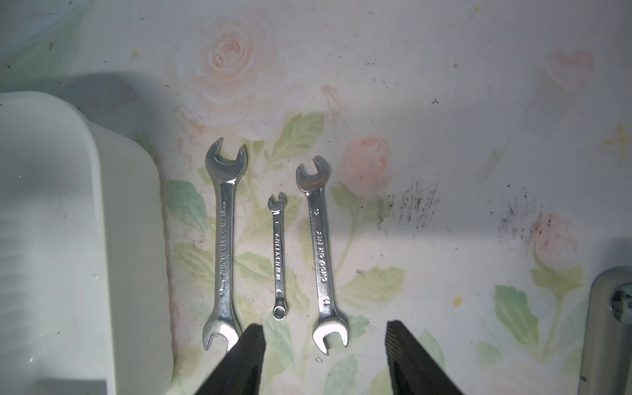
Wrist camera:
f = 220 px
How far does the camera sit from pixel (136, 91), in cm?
20.5
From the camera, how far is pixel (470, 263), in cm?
18.3
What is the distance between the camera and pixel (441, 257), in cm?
18.5
